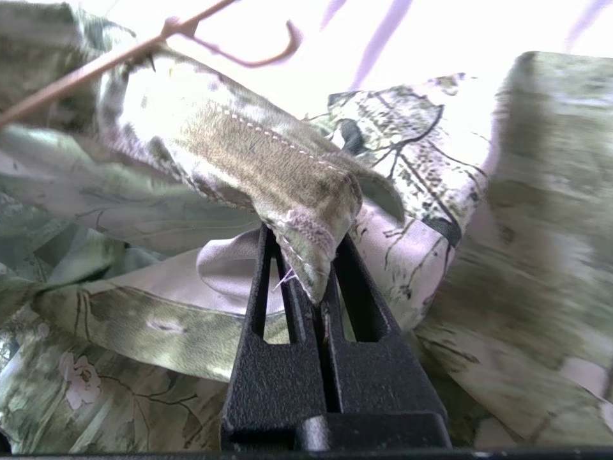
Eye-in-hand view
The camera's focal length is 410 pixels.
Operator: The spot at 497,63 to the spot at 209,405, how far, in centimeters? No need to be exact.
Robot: 24
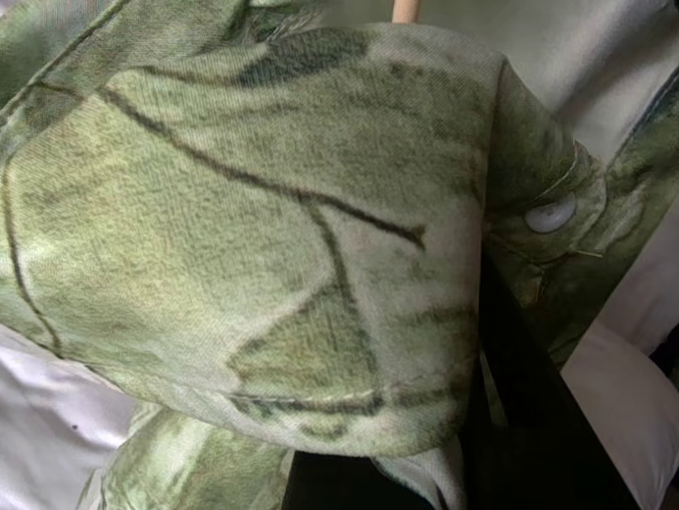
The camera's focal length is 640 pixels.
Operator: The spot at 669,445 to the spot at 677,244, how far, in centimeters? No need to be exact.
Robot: 59
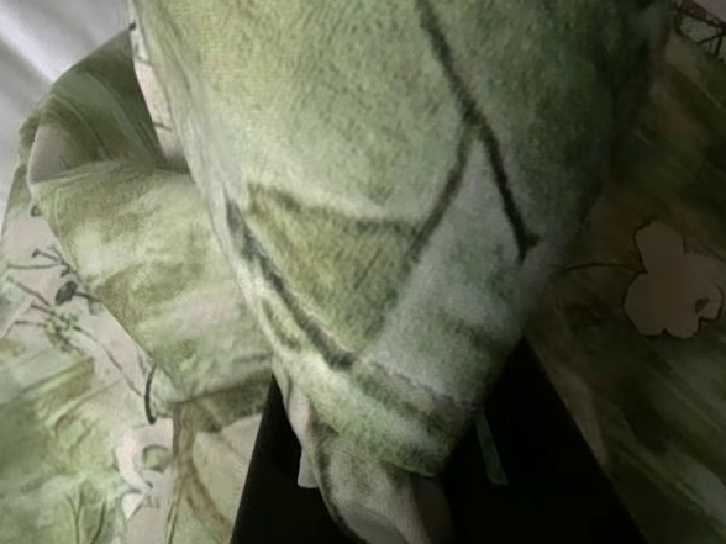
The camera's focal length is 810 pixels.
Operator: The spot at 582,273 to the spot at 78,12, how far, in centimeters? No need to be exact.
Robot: 23
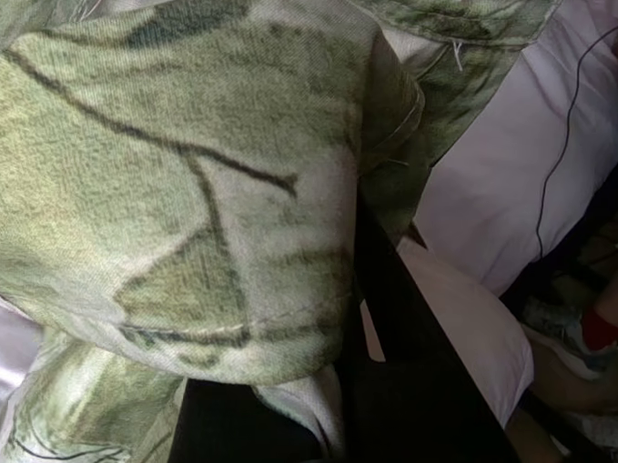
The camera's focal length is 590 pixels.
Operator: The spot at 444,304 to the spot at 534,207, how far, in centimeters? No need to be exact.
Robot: 62
